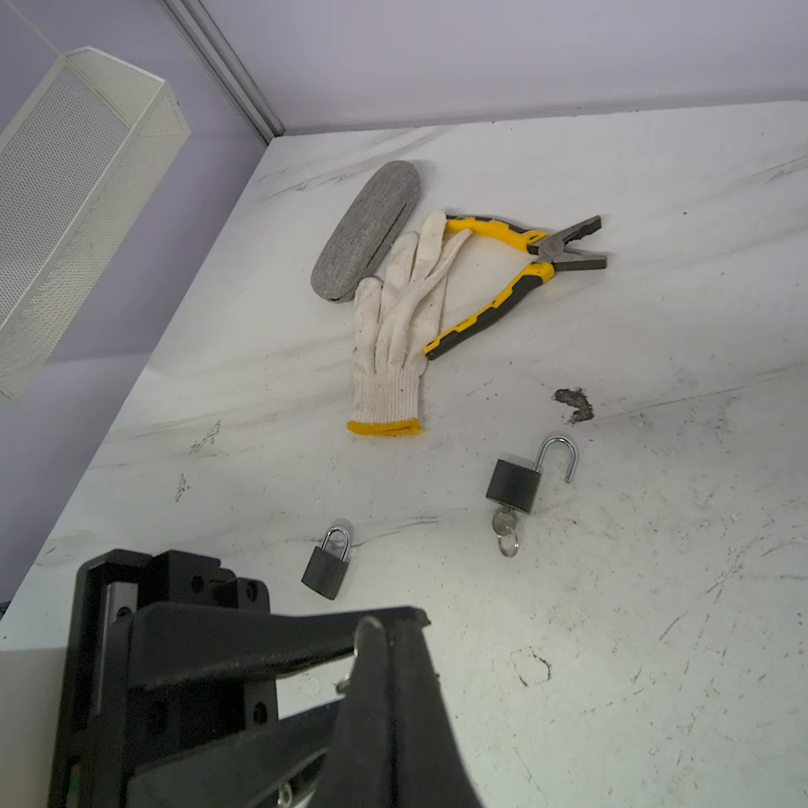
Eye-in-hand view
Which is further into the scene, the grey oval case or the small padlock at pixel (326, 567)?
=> grey oval case
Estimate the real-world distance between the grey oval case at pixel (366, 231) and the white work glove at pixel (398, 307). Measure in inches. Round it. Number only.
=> 4
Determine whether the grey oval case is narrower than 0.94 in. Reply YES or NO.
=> NO
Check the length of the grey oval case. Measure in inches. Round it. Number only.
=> 6
